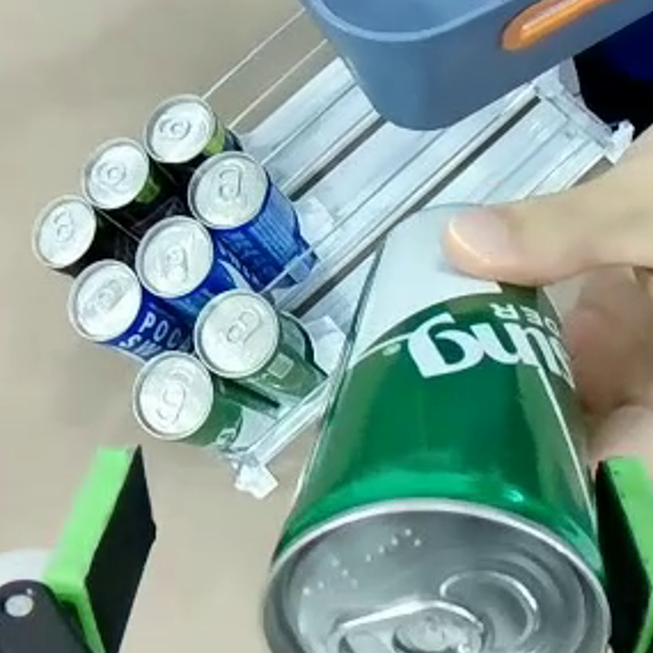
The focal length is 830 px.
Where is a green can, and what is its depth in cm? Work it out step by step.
Pixel: (253, 347)
Edges: (245, 382), (280, 313)
Span in the image = sqrt((280 - 245)**2 + (382 - 313)**2) = 77 px
Physical span ~ 4.5 cm
Depth = focal length * physical span / span in the image = 830 * 4.5 / 77 = 48.5 cm
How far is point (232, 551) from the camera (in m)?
0.573
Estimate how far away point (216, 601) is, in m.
0.563
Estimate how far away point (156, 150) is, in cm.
54.7
